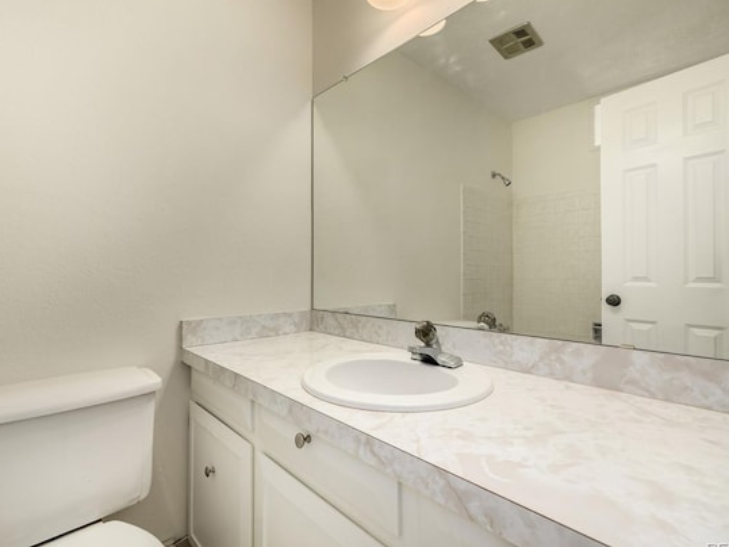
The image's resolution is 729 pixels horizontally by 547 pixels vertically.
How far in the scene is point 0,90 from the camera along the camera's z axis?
1.00m

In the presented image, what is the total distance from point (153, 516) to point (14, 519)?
0.48m

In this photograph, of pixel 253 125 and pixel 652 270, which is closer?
pixel 652 270

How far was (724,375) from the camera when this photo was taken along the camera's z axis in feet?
2.41

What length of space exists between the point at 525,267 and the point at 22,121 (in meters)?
1.51

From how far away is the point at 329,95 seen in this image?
5.50 ft

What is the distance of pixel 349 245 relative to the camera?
1.64m

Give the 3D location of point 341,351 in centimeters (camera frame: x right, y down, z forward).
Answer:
(-8, 27, 129)

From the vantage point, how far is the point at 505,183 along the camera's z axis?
3.65 ft

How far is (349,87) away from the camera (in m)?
1.61

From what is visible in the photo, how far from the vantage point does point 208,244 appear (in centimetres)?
138

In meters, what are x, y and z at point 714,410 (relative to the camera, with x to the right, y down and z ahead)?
(0.70, 0.27, 0.73)

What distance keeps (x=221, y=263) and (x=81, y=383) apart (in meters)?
0.59

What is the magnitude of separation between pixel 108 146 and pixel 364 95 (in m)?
0.99

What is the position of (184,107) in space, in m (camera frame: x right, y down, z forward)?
(-0.66, -0.61, 1.33)

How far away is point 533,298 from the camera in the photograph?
104 centimetres

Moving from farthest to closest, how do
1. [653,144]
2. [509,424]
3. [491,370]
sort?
[491,370] → [653,144] → [509,424]

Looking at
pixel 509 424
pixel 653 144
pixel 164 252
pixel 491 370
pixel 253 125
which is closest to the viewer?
pixel 509 424

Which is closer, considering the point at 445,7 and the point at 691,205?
the point at 691,205

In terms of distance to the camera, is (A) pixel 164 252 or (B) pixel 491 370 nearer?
(B) pixel 491 370

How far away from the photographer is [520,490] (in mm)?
467

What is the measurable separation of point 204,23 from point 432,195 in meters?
1.09

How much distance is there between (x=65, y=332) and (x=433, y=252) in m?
1.21
